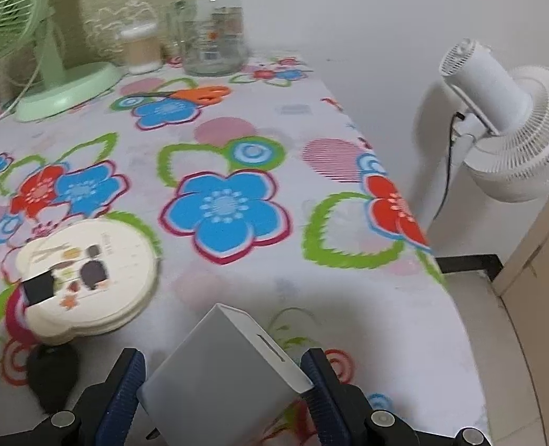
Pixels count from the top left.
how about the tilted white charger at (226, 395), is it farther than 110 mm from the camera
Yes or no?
No

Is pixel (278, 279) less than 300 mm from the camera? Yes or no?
Yes

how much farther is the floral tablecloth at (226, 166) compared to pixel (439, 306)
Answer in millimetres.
Around 77 mm

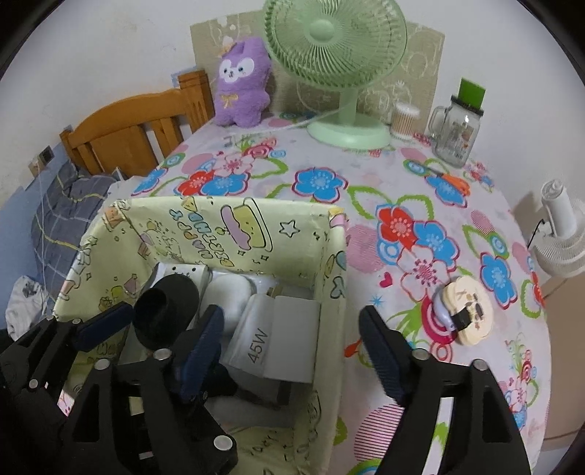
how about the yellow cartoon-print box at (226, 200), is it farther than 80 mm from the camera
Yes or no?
Yes

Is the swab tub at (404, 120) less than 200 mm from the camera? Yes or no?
No

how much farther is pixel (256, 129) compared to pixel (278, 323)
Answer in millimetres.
Around 315 mm

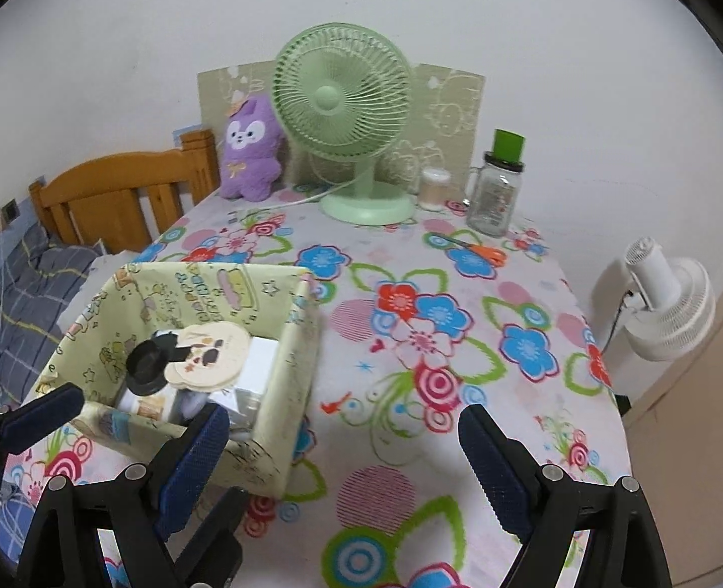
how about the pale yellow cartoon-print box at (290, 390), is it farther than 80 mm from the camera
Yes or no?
Yes

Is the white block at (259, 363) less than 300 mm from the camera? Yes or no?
Yes

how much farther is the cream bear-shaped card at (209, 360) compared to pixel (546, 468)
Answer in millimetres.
Around 161 mm

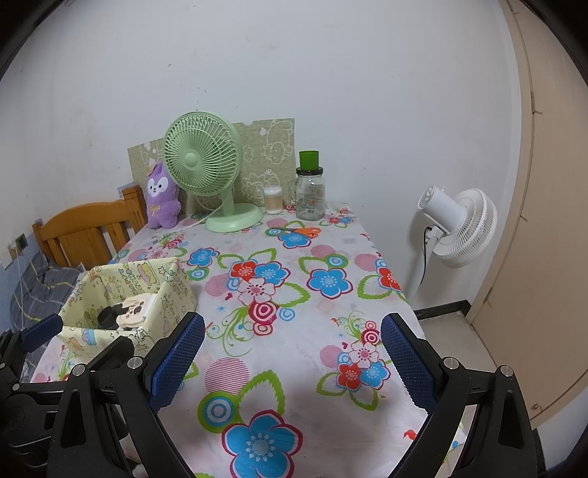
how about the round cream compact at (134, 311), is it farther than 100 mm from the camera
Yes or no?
Yes

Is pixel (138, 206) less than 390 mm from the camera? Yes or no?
No

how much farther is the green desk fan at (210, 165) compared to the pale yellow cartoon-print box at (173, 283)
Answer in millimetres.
Around 179 mm

